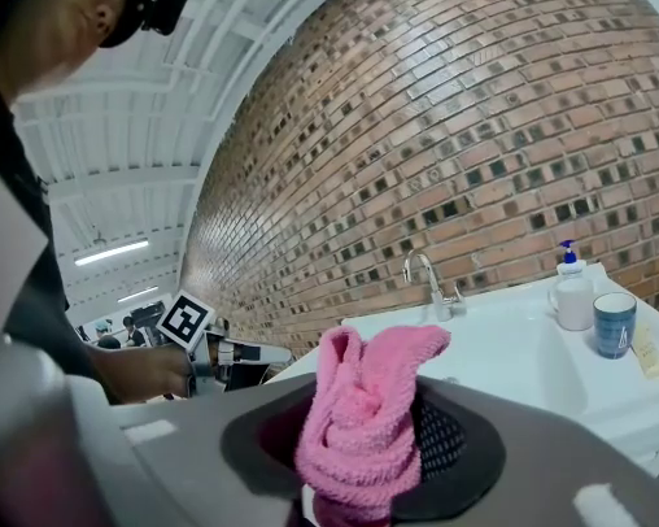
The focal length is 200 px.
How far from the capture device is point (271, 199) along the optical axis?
1147 mm

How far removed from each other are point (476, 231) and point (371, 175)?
421 mm

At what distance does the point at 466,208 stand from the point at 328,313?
80.3 cm

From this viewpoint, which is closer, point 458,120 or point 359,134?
point 458,120

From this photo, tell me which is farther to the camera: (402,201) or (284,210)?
(284,210)

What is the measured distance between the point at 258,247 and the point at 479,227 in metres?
1.289

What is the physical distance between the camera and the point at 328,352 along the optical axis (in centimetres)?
9.4

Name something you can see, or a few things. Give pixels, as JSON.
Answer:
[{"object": "pink cloth", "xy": [366, 403]}]

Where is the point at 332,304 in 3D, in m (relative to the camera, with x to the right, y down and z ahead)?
(0.014, 0.207, 0.987)

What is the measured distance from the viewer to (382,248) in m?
0.731

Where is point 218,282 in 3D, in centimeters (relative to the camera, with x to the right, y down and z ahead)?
(-132.0, 20.6, 224.0)

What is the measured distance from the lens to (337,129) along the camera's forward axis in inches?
29.38

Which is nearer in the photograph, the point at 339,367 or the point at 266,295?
the point at 339,367

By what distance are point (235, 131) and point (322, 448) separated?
1820 mm

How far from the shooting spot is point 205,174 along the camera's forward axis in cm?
192.5

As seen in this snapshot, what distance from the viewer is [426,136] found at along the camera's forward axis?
1.737ft

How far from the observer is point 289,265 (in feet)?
3.794

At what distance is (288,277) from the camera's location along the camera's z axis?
3.917ft
